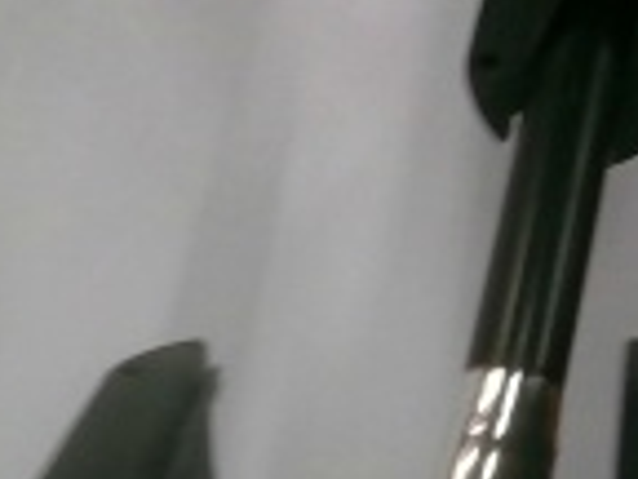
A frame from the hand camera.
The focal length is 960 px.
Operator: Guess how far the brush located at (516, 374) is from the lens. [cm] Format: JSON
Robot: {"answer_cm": 10.7}
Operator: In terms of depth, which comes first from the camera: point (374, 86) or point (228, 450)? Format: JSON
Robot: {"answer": "point (228, 450)"}
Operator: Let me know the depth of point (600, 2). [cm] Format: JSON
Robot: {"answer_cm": 12.4}
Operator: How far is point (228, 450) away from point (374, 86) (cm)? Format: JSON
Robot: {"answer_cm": 7.8}
